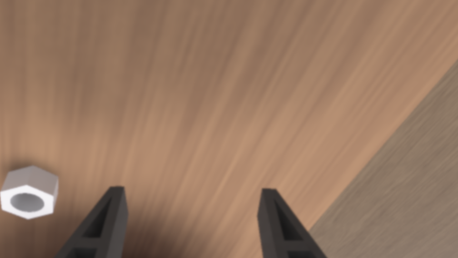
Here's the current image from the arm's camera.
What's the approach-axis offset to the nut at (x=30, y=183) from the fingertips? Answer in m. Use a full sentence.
For the fingertips to be even with the nut at (x=30, y=183), the arm must advance 0.016 m.
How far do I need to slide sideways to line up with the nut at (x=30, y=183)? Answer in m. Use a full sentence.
The TCP must translate sideways to align with the nut at (x=30, y=183), by 0.063 m to the left.
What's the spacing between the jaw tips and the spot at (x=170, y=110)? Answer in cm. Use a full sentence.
From the fingertips, the distance to the spot at (x=170, y=110) comes to 3.4 cm.
